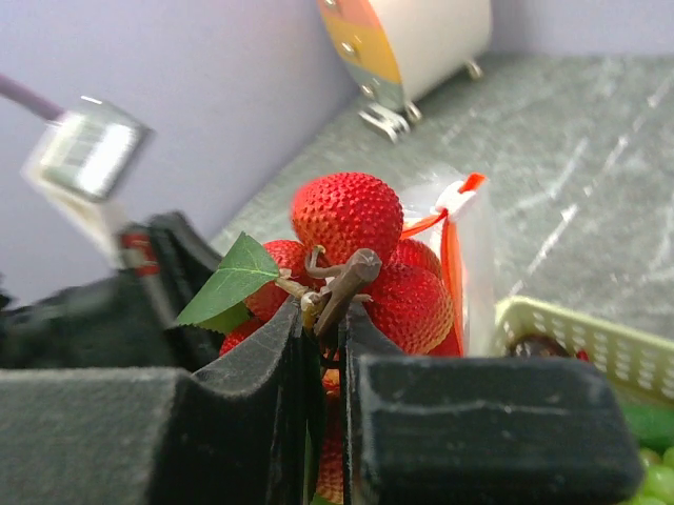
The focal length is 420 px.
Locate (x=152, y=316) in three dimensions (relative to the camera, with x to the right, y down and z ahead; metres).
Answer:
(-0.089, 0.031, 0.189)

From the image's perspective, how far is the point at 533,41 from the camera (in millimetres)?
649

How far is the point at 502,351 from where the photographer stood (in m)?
0.331

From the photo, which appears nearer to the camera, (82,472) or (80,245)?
(82,472)

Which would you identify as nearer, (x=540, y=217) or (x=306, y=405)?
(x=306, y=405)

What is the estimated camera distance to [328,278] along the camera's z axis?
137 mm

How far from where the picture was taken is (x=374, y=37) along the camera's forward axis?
573mm

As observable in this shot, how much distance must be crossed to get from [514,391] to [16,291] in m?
0.771

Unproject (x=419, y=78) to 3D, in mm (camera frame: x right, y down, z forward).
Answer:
(111, -254, 612)

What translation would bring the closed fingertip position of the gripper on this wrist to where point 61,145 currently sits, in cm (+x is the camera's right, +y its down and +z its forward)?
(-11.7, -6.1, 2.4)

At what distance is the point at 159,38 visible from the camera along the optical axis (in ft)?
2.016

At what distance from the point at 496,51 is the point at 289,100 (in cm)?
38.0

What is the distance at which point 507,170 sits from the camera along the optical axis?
0.529m

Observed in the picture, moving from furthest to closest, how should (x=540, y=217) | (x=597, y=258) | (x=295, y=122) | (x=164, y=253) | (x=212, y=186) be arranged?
(x=295, y=122) > (x=212, y=186) > (x=540, y=217) > (x=597, y=258) > (x=164, y=253)

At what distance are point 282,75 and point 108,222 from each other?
654 mm

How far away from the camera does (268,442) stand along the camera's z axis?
0.057 meters

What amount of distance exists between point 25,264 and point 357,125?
57.7 cm

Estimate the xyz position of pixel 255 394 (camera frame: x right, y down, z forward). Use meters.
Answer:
(-0.011, 0.017, 0.050)

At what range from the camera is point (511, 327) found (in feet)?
1.094

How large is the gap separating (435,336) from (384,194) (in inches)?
2.02

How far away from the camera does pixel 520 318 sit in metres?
0.334

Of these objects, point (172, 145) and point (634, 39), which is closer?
point (634, 39)

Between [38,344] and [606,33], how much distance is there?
2.340 ft

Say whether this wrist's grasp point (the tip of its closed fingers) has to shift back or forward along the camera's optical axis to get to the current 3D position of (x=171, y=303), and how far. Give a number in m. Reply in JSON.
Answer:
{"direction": "forward", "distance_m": 0.045}

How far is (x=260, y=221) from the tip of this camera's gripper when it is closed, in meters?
0.579

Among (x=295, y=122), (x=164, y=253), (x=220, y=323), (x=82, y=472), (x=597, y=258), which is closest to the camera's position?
(x=82, y=472)

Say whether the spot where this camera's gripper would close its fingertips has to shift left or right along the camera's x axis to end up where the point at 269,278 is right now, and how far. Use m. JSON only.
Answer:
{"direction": "left", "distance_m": 0.021}
